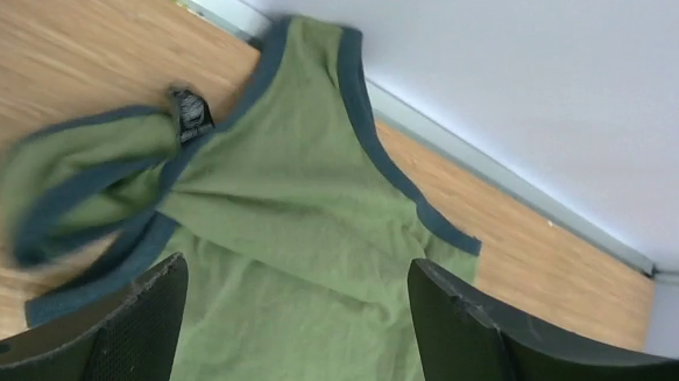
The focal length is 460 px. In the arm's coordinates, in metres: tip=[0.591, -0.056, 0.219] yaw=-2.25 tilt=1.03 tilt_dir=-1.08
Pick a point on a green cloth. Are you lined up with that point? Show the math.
Green cloth: at (296, 224)
Where the gripper would land, going straight down: (151, 244)
Error right in the picture ≈ 0.117 m
Error up in the picture ≈ 0.014 m
Picture right, in the arm's axes = (cos(yaw), sin(yaw)) = (cos(-2.25), sin(-2.25)) = (-0.628, -0.778)
Picture up, in the arm's axes = (-sin(yaw), cos(yaw)) = (0.778, -0.628)
Move = error right × picture right + error up × picture up = 0.117 × (-0.628, -0.778) + 0.014 × (0.778, -0.628) = (-0.063, -0.100) m
Goal = tip + move = (0.591, -0.056) + (-0.063, -0.100) = (0.528, -0.156) m
Length of the move = √((-0.063)² + (-0.100)²) = 0.118 m
Lined up (within 0.02 m)? 0.118 ≥ 0.02, so no
